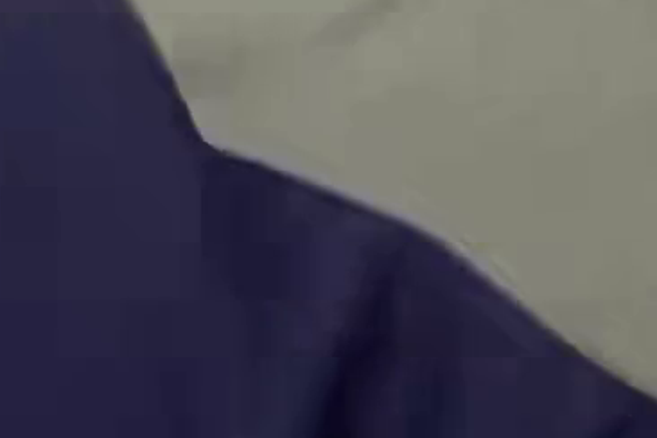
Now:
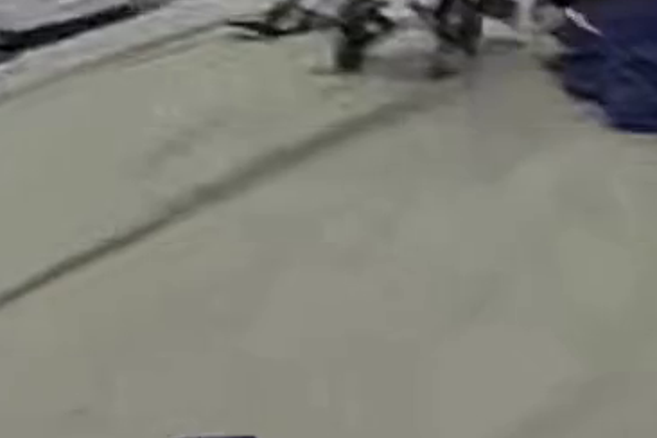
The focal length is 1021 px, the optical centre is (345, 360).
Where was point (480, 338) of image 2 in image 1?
out of view
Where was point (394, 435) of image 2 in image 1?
out of view
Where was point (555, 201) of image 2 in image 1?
out of view
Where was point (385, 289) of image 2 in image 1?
out of view
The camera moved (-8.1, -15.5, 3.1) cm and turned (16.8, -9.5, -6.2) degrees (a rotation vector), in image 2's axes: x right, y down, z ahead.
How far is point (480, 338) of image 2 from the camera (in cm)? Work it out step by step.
In image 1: out of view, so can't triangulate
Depth: about 49.1 cm
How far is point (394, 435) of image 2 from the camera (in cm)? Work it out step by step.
In image 1: out of view, so can't triangulate
Depth: about 42.9 cm
